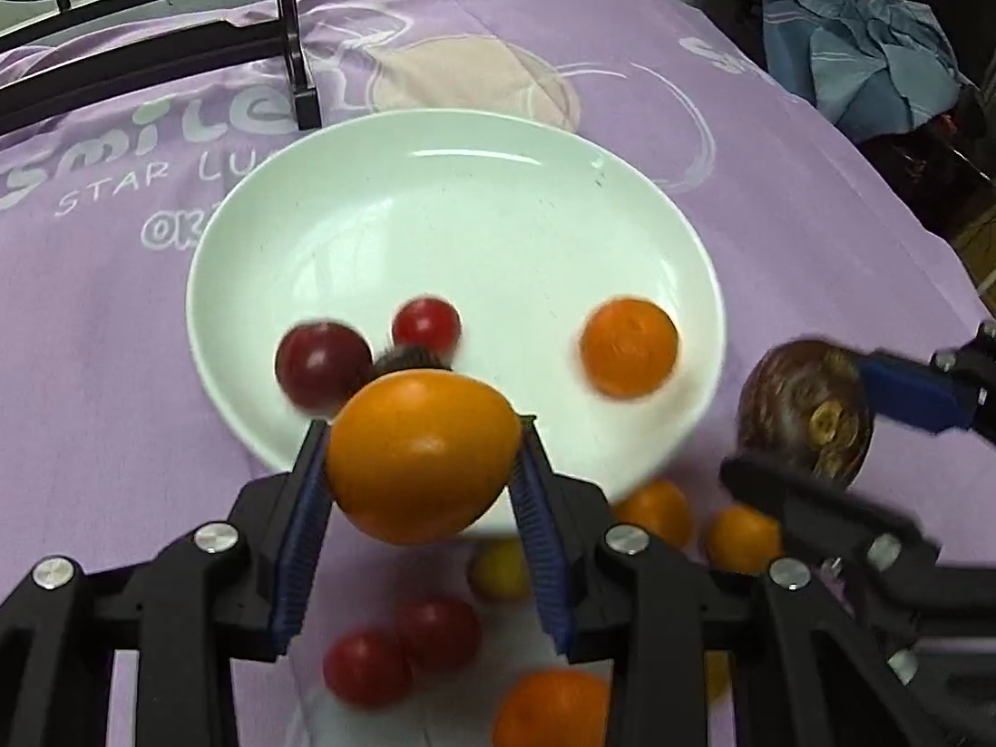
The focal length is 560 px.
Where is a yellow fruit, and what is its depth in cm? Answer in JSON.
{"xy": [421, 451], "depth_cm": 9.6}
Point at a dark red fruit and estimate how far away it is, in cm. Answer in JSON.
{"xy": [366, 667], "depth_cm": 15.2}
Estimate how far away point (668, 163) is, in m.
0.342
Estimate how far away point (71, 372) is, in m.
0.244
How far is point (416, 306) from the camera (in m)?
0.234
